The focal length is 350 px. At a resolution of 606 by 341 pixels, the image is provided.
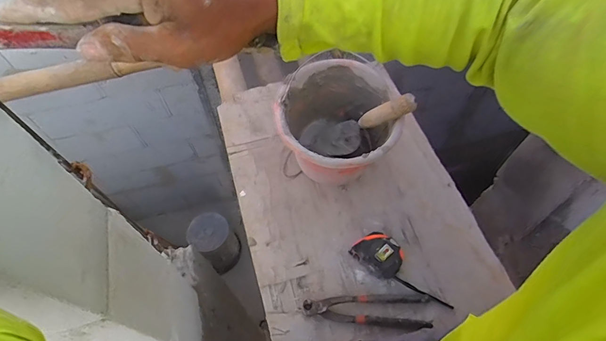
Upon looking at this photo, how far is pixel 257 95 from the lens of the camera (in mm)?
870

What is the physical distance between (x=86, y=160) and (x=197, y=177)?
2.056 feet

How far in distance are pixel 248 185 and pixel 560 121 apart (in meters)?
0.588

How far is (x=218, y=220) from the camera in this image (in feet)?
7.466

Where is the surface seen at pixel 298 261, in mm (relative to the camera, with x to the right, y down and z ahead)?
(-7, 169, 656)

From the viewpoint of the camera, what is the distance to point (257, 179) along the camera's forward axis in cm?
74.2

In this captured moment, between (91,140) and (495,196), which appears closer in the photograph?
(495,196)

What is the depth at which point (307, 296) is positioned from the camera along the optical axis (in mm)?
626

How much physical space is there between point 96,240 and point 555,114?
43.2cm

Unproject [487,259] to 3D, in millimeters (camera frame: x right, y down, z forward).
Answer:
(347, 167, 660)

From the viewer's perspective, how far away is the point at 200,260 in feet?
2.808

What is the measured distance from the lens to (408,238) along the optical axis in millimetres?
685

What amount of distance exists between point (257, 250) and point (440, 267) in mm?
346

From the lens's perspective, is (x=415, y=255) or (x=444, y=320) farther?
(x=415, y=255)

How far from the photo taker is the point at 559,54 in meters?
0.225

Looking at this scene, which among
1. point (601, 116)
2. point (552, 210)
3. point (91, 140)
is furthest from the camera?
point (91, 140)

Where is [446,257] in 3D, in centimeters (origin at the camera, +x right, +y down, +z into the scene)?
(27.3, 16.5, 66.8)

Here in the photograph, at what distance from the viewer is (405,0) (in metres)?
0.253

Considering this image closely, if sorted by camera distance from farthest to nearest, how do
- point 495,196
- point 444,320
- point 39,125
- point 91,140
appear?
1. point 91,140
2. point 39,125
3. point 495,196
4. point 444,320

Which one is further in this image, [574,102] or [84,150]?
[84,150]

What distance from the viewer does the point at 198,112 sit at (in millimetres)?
1885

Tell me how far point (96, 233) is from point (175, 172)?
1.939 metres

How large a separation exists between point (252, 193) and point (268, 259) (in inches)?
5.63
